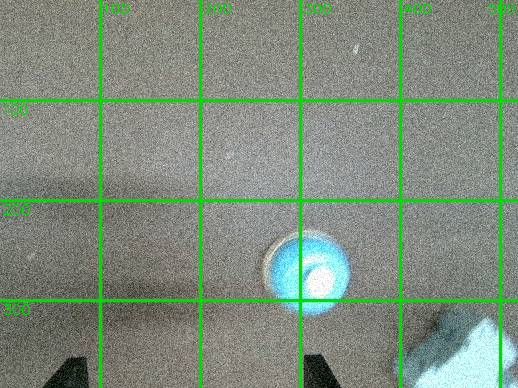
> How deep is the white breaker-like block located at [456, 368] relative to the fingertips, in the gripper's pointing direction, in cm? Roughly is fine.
Approximately 11 cm
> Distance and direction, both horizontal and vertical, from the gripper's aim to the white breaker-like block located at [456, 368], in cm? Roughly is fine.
Right 19 cm / down 6 cm
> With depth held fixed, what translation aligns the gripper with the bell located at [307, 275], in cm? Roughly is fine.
Right 7 cm / up 2 cm
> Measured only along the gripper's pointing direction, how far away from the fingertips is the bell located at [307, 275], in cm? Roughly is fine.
Approximately 9 cm
